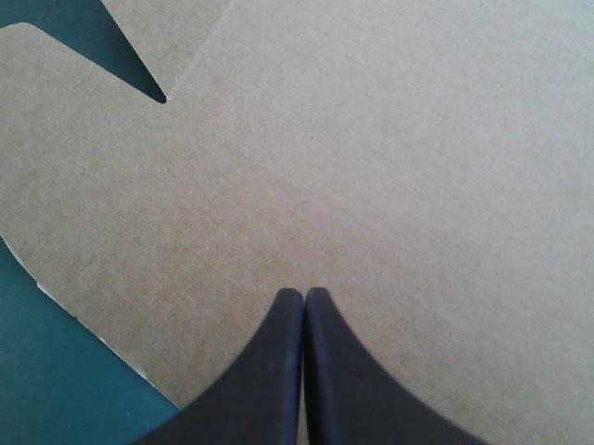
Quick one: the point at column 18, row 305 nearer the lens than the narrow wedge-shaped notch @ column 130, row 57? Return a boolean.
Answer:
True
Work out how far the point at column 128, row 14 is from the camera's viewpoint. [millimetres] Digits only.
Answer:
248
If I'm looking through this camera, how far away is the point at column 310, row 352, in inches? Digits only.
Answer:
3.7
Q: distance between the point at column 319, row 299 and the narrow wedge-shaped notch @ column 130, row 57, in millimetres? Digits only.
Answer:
191
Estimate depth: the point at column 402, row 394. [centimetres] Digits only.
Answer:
7.3
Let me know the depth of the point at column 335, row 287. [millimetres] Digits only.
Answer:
194
